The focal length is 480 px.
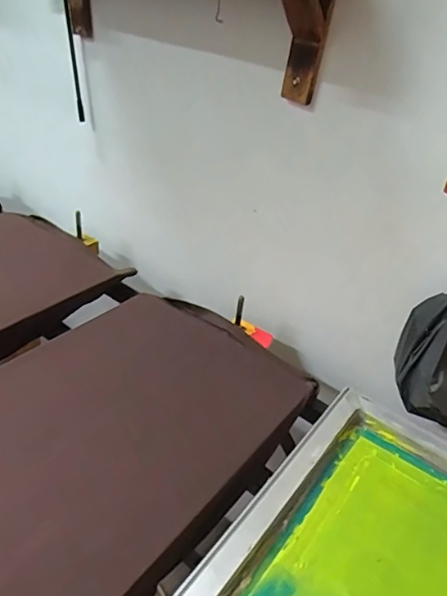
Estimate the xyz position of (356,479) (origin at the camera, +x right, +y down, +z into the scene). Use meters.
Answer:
(0.185, 0.251, 0.664)

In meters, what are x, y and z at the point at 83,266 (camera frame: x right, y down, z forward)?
(-0.361, -0.082, 1.238)

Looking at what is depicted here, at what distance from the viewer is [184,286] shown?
5.658 ft

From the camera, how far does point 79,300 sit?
0.970m

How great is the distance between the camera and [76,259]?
1227 mm

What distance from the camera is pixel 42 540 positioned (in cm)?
58.7

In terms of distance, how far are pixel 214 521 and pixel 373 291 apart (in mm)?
508

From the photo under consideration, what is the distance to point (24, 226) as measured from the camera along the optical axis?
1181 millimetres

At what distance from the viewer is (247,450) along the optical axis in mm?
682

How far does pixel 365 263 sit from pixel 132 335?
45.4cm

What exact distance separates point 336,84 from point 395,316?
1.433 feet

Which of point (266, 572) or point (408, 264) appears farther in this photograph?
point (408, 264)

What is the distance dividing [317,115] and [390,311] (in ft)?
1.282

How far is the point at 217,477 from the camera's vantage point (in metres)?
0.642

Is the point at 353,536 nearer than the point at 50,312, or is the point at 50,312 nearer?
the point at 353,536

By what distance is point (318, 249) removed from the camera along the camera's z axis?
3.049 feet

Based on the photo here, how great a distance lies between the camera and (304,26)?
27.91 inches

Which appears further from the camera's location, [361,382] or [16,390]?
[361,382]

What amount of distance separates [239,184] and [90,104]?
47.2 centimetres

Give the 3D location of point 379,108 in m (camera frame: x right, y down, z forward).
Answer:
(0.255, -0.310, 0.764)

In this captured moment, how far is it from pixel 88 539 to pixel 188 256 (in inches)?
44.91

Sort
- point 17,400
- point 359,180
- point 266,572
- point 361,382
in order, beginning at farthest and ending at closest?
point 361,382, point 359,180, point 17,400, point 266,572

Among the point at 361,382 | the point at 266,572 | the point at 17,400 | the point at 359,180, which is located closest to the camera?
the point at 266,572
